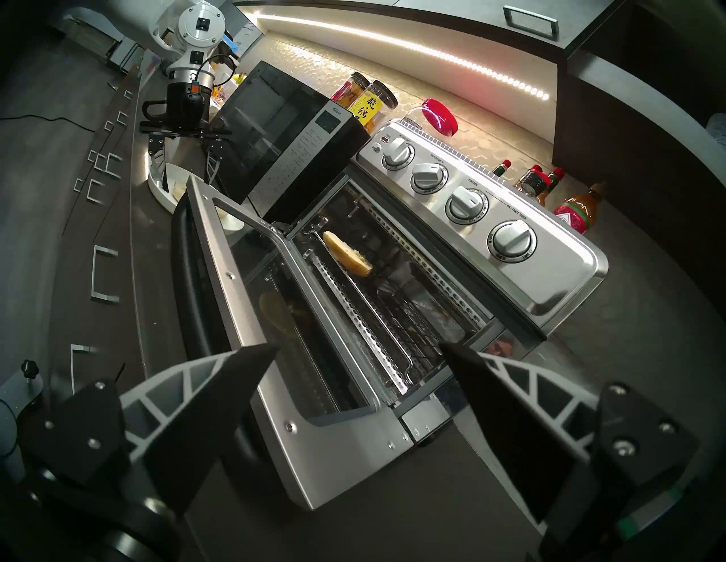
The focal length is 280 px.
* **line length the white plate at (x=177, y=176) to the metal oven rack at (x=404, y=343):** 19 inches.
